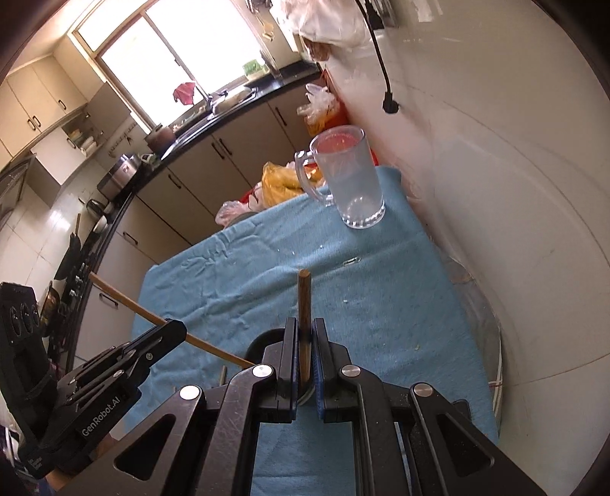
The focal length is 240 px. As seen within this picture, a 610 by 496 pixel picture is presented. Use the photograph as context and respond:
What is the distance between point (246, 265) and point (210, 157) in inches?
43.41

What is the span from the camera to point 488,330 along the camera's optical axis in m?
0.309

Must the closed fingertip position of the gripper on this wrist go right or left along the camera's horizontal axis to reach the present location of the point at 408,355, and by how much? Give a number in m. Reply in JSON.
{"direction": "right", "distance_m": 0.128}

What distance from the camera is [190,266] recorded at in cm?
51.4

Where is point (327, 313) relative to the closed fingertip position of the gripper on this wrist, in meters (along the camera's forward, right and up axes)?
(0.189, 0.037, -0.031)

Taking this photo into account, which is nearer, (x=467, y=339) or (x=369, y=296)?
(x=467, y=339)

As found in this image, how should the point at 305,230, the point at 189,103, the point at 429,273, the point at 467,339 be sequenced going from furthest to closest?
the point at 189,103, the point at 305,230, the point at 429,273, the point at 467,339

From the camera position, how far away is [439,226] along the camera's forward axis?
0.509 meters

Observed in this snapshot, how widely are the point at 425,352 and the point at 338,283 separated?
15.7cm

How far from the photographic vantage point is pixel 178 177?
50.17 inches

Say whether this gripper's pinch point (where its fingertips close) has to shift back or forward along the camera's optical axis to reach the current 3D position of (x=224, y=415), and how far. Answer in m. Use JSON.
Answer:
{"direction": "back", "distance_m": 0.075}

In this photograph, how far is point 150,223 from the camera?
4.539 feet

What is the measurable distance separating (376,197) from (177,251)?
1.635 m

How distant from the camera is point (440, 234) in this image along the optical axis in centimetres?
52.1

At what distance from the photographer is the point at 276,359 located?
8.7 centimetres

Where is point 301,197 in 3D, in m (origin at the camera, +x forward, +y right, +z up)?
(0.475, 0.003, 0.138)

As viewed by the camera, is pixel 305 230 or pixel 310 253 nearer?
pixel 310 253

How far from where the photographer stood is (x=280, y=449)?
0.235m

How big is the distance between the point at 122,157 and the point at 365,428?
1853mm

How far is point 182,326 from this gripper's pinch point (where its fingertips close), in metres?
0.098

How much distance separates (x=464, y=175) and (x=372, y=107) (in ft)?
1.411

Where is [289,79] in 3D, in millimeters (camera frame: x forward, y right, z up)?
(1014, -63, 1042)

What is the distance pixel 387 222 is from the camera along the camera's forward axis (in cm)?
35.6

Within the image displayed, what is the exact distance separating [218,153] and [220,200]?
0.359 metres

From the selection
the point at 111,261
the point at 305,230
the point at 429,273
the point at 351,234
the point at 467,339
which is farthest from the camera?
the point at 111,261

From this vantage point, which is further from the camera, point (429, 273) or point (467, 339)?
point (429, 273)

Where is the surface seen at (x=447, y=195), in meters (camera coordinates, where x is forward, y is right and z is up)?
(0.397, 0.301, 0.140)
